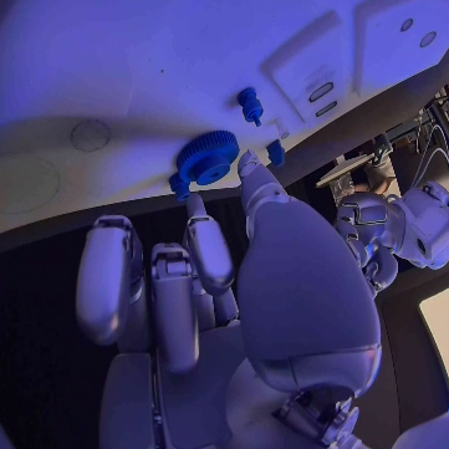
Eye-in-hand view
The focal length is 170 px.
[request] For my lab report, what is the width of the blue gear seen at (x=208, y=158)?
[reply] ~5.5 cm.
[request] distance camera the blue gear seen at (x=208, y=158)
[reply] ~13.7 cm.
